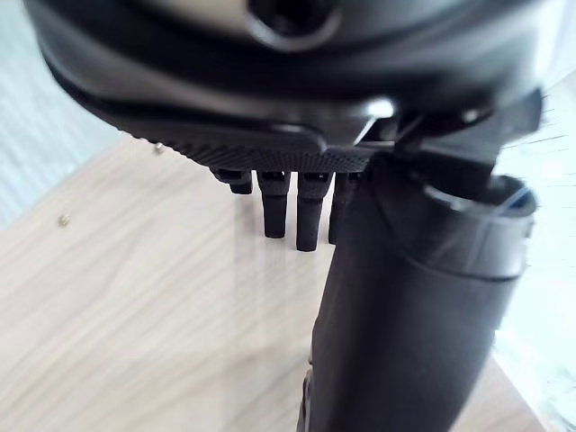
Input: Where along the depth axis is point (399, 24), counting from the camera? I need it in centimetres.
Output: 3.7 cm.
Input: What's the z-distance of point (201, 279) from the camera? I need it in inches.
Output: Looks like 7.5 in.
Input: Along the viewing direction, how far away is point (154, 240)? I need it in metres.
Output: Roughly 0.192 m from the viewpoint.
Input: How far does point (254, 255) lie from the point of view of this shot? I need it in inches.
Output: Estimated at 7.5 in.
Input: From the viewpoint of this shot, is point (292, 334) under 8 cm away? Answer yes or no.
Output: No
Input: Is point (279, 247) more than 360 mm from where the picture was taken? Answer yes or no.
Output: No
